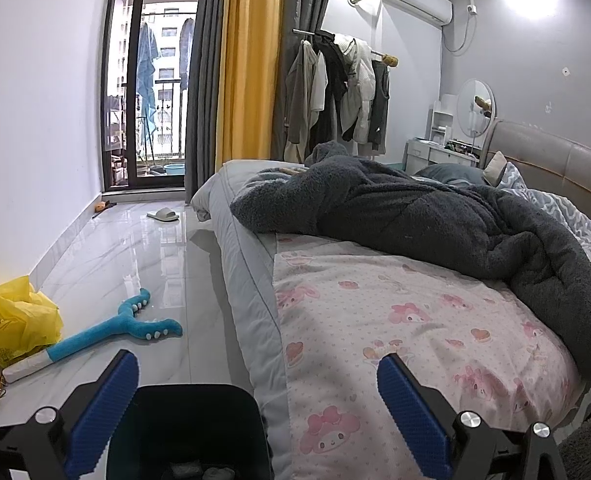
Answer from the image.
### How far does the spot at (449, 333) lie from the point of view of this shot?
1) 0.7 m
2) 0.4 m
3) 1.0 m
4) 0.5 m
2

### How far does the spot at (107, 124) lie from the point of view of this shot?
1) 1.0 m
2) 1.9 m
3) 3.8 m
2

### How far does the spot at (316, 55) lie from the point of view of this shot?
1) 0.6 m
2) 1.8 m
3) 1.2 m
4) 0.8 m
2

### How far does the spot at (131, 153) lie from the point of view of this shot?
1) 0.9 m
2) 2.1 m
3) 1.4 m
2

